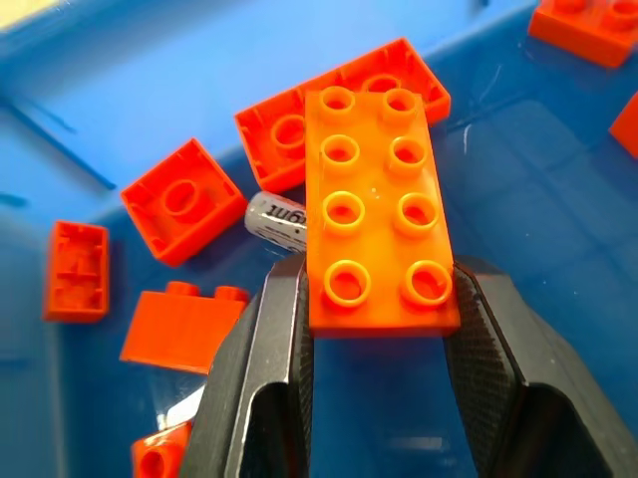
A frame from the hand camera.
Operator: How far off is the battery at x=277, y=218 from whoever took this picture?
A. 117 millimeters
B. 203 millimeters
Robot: A.
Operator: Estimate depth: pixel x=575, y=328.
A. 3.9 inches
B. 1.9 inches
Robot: A.
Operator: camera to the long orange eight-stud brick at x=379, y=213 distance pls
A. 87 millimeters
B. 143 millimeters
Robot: A.
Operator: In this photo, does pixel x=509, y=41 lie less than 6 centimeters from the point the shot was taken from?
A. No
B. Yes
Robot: A.
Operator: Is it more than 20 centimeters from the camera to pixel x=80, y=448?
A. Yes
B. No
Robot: B.
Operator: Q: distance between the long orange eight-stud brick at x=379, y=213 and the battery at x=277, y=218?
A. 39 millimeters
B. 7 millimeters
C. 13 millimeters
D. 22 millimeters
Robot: A.
